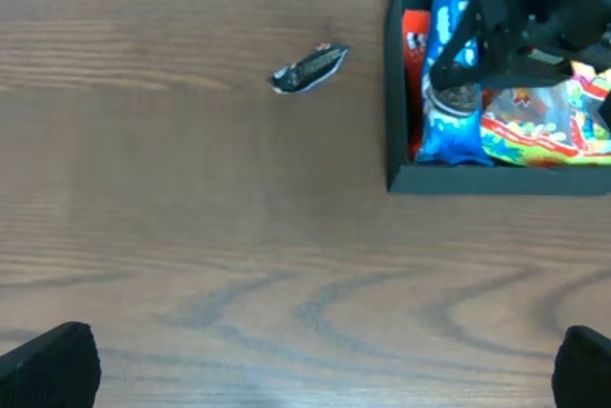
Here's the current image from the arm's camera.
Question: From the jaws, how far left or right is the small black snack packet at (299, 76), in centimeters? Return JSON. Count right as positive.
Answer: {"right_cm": -2.2}

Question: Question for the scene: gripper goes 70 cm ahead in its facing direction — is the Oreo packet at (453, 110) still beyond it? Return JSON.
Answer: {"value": false}

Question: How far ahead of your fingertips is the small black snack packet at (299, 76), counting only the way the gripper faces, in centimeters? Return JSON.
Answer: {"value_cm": 39.9}

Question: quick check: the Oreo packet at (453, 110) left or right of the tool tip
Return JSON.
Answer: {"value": "right"}

